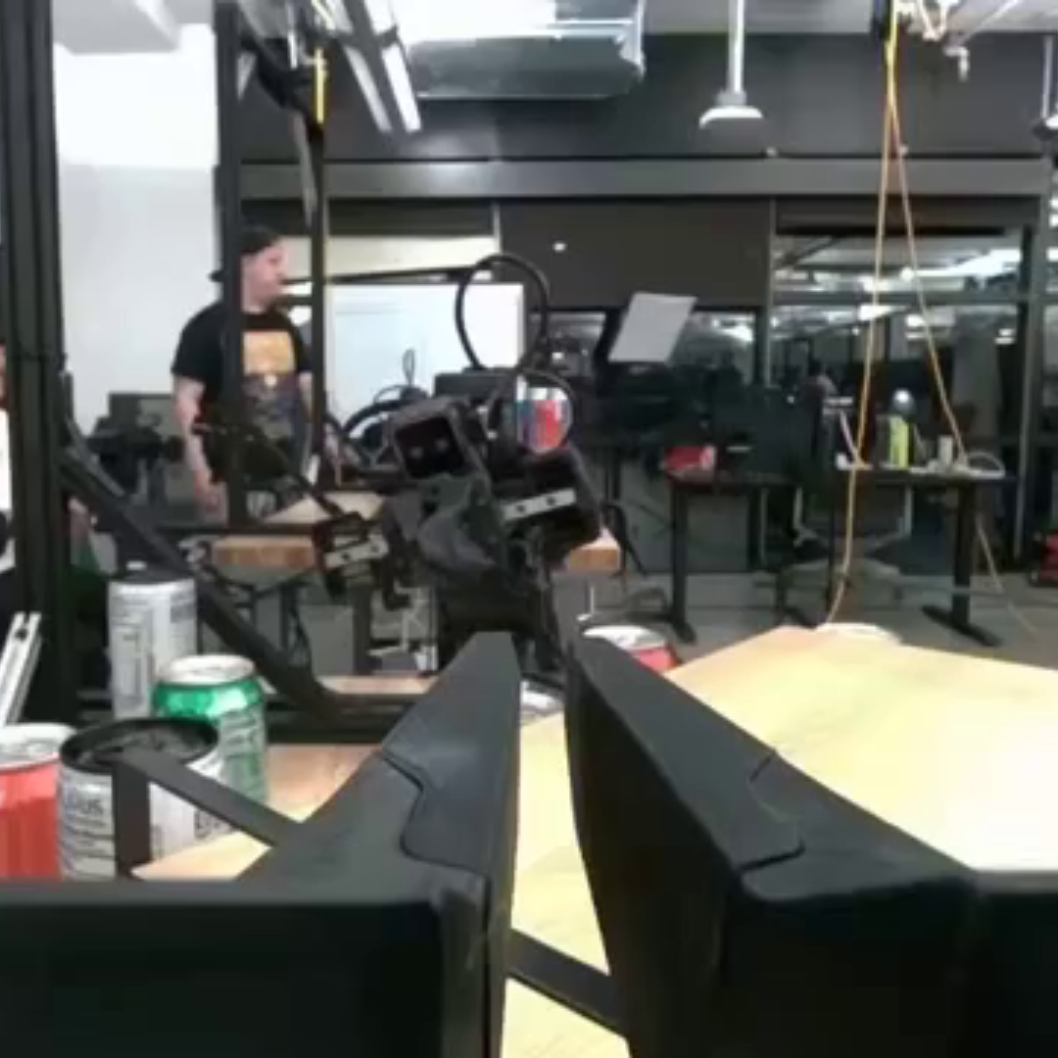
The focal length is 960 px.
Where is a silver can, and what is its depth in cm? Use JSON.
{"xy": [154, 598], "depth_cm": 63.4}
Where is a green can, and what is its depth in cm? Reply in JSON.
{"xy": [204, 686], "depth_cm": 54.5}
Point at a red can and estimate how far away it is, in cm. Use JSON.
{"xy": [1, 780], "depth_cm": 41.1}
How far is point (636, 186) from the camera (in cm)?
419.1
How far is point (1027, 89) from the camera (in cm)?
412.3
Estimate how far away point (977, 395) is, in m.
4.30
